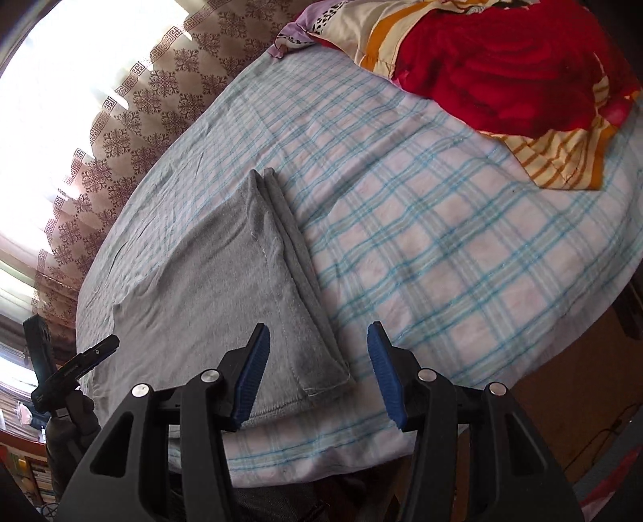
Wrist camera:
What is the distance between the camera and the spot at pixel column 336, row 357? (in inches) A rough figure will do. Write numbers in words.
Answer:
Five inches.
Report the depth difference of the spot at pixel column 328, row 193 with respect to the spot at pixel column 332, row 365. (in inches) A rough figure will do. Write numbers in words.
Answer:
Three inches.
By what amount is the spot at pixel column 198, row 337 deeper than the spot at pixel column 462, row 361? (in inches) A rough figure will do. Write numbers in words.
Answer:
Four inches.
